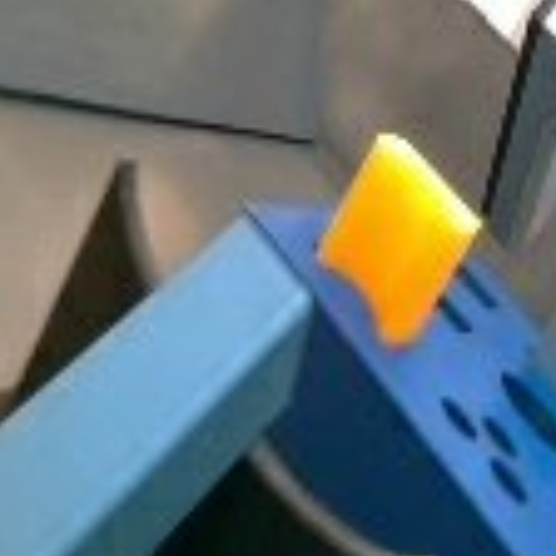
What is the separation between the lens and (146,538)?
0.180 meters

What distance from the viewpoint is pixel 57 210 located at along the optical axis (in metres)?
0.343

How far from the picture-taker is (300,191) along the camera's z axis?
55.7 centimetres

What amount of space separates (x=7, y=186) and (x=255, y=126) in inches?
10.29

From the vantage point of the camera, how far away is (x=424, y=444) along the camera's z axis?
296 mm

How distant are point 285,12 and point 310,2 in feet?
0.158

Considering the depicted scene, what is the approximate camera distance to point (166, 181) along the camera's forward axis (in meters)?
0.431

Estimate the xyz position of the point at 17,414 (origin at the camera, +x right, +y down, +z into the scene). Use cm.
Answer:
(-5.2, 2.0, 16.0)

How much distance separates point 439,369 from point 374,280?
4.1cm

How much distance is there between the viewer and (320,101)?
0.658 meters

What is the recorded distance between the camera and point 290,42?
62.0cm

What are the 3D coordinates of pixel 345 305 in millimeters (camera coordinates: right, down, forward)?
(29, 8, 331)

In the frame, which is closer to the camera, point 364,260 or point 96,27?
point 364,260

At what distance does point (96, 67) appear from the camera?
1.408ft

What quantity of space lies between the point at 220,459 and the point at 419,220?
0.555 feet

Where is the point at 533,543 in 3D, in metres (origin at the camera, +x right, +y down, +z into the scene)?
(0.094, 0.073, 0.293)

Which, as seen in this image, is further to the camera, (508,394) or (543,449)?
(508,394)

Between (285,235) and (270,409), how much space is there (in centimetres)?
14.4

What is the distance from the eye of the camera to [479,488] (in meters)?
0.294

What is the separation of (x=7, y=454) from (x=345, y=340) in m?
0.176
